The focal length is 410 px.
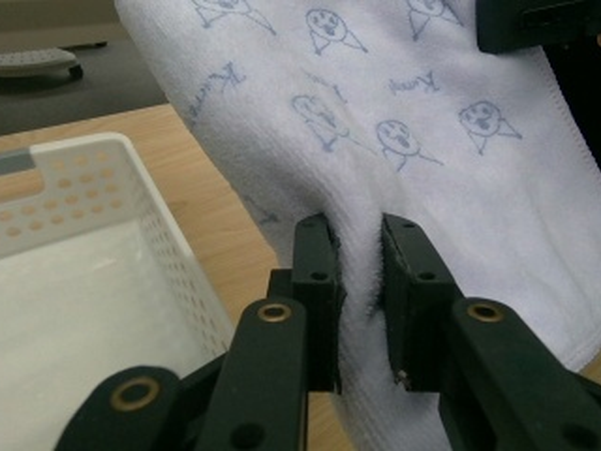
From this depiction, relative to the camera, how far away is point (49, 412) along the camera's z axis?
246 millimetres

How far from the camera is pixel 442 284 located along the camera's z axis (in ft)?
0.25

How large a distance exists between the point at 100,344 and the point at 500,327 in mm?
279

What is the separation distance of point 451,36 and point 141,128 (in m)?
0.39

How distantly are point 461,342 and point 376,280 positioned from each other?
3.1cm

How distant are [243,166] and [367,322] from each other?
5.0 centimetres

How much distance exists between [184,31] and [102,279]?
0.839 ft

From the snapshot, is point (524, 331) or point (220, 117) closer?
point (524, 331)

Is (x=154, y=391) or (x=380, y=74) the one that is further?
(x=380, y=74)

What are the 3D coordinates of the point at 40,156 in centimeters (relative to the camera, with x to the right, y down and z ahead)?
(-18.7, -4.9, 29.7)

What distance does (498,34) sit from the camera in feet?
0.58

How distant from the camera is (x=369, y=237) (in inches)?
3.81

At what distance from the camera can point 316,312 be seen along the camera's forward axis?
0.08 m

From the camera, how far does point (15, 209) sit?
308 mm

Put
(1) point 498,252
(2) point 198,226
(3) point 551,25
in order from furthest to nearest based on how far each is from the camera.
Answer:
(2) point 198,226, (3) point 551,25, (1) point 498,252

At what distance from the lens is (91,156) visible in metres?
0.32

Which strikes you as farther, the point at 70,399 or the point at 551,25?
the point at 70,399

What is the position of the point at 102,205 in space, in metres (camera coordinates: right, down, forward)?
(-0.164, -0.016, 0.341)

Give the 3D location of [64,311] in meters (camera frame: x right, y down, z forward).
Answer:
(-0.169, 0.061, 0.295)

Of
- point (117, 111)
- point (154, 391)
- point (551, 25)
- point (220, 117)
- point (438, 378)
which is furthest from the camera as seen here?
point (117, 111)

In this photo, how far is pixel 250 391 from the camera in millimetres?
53

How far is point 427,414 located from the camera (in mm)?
91

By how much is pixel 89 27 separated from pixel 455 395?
4.945 feet
